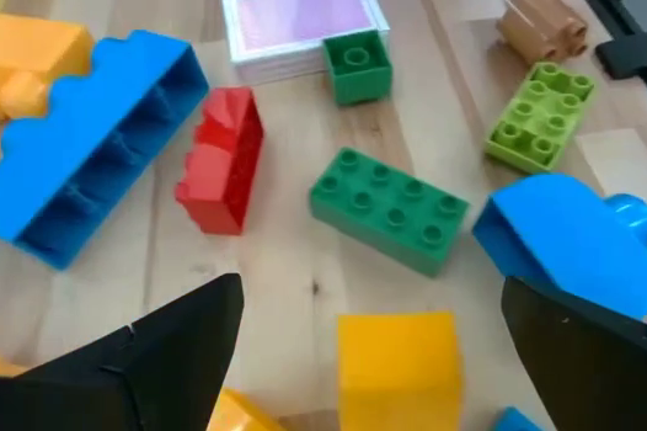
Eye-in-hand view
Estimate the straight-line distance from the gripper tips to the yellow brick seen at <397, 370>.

Estimated at 2.0 cm.

